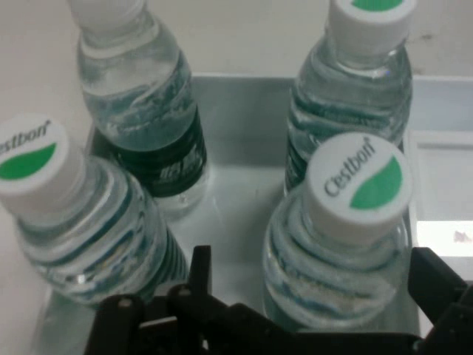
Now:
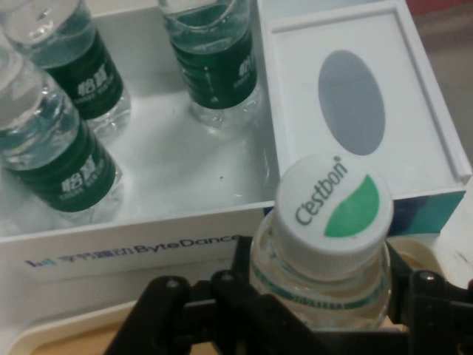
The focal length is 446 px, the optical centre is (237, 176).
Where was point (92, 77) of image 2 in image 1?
[180, 161]
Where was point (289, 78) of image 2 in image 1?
[437, 220]
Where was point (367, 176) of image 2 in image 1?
moved
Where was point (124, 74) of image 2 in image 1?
[204, 133]
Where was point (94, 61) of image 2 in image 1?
[188, 143]
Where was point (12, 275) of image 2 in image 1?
out of view
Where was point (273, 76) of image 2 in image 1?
[417, 214]
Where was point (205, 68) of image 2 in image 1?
hidden
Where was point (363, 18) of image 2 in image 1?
out of view
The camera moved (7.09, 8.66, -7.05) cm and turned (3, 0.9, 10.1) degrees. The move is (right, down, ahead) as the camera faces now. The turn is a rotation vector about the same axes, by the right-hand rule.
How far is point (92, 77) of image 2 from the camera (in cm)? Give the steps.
In image 1: (180, 161)
Lens distortion: small
Corrected for the turn = (180, 161) rotated by (-3, -0.9, -10.1) degrees = (173, 195)
Disparity in y = 195 − 77 = 118 px
Pixels from centre = 195 − 176 = 19 px
Depth = (focal length × move down − pixels from centre × move ahead) ÷ disparity = (446 × 8.66 − 19 × (-7.05)) ÷ 118 = (3862.36 − (-133.95)) ÷ 118 = 3996.31 ÷ 118 = 33.9 cm
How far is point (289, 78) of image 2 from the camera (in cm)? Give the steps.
In image 1: (437, 220)
Lens distortion: small
Corrected for the turn = (437, 220) rotated by (-3, -0.9, -10.1) degrees = (436, 208)
Disparity in x = 436 − 289 = 147 px
Pixels from centre = 436 − 237 = 199 px
Depth = (focal length × move right − pixels from centre × move ahead) ÷ disparity = (446 × 7.09 − 199 × (-7.05)) ÷ 147 = (3162.14 − (-1402.95)) ÷ 147 = 4565.09 ÷ 147 = 31.1 cm
